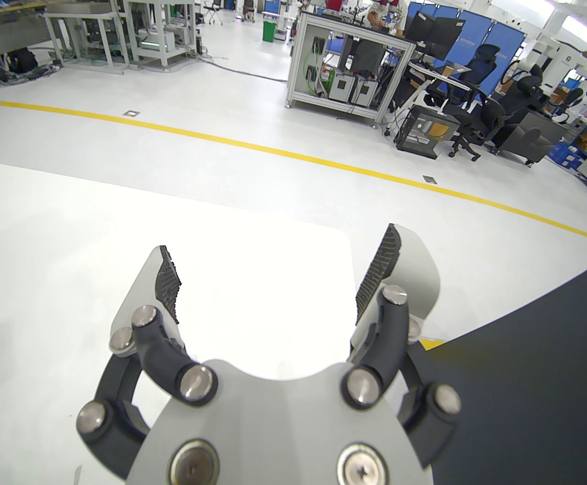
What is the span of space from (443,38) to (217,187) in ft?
8.489

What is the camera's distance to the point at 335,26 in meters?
2.065

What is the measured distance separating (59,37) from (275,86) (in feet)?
11.067

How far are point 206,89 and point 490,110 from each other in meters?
3.363

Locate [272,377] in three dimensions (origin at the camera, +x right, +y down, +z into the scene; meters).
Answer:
(-0.014, 0.169, 0.261)

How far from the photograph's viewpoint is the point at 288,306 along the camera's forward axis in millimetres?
324

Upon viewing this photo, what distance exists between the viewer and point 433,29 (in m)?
2.051

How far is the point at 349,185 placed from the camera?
1.739 m

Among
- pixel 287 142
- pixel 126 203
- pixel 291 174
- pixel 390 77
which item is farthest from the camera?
pixel 390 77

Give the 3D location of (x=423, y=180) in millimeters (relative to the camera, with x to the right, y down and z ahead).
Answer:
(1308, -526, 1993)

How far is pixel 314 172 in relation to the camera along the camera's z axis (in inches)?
70.35

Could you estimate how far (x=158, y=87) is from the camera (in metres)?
2.530

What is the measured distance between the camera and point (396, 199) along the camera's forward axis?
1719 mm

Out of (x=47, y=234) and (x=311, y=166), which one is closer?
(x=47, y=234)

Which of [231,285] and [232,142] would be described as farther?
[232,142]

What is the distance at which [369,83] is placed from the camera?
2.364 m

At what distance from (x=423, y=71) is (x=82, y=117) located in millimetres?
3224

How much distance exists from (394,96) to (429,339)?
8.704 feet

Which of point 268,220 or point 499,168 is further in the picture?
point 499,168

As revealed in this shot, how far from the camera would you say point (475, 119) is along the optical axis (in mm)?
2421

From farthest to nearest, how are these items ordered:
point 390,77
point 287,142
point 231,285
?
point 390,77, point 287,142, point 231,285

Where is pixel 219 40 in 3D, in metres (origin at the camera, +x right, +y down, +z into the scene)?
(-1.457, -4.508, 4.822)

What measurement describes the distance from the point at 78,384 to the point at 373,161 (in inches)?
90.60
